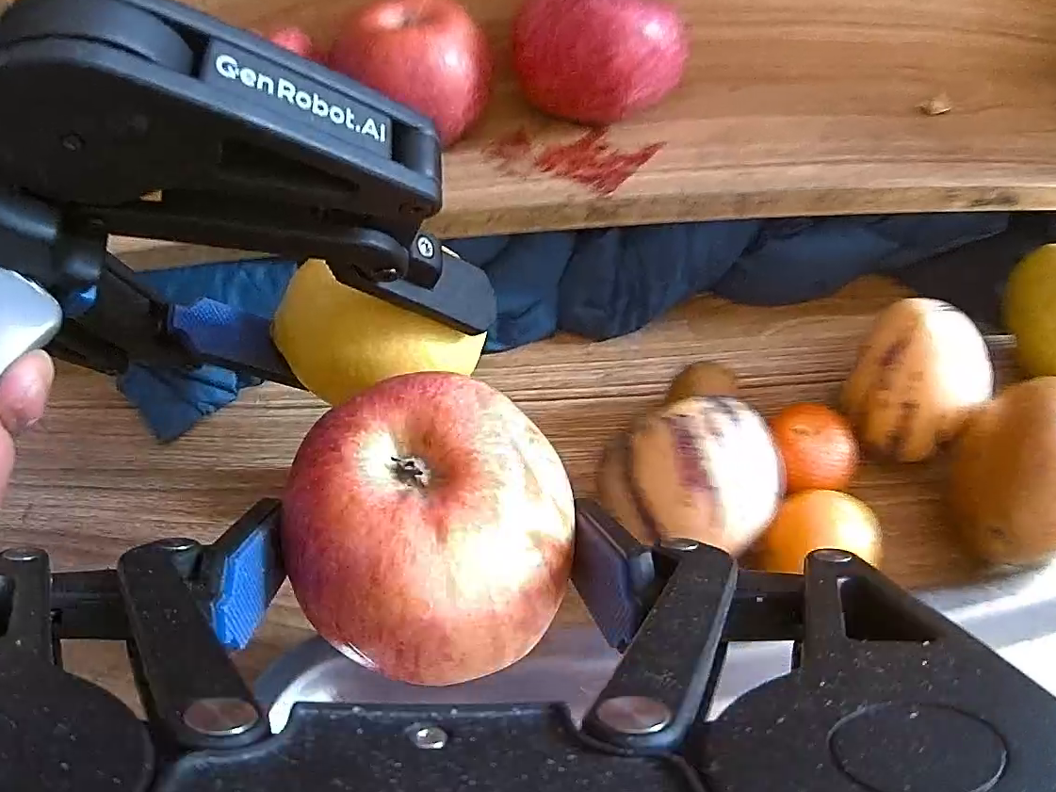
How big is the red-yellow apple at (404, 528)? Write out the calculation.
Actual size ≈ 5.1 cm
Edges: (281, 528), (574, 528)
Size in pixels = 574 − 281 = 293 px
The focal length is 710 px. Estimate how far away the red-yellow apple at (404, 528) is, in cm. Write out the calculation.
Distance = focal length × actual size ÷ size in pixels = 710 × 5.1 ÷ 293 = 12.4 cm
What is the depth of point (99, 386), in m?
0.323
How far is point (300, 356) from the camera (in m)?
0.193
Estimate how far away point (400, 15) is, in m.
0.258
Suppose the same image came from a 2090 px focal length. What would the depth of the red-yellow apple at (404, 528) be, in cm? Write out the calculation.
Distance = focal length × actual size ÷ size in pixels = 2090 × 5.1 ÷ 293 = 36.4 cm
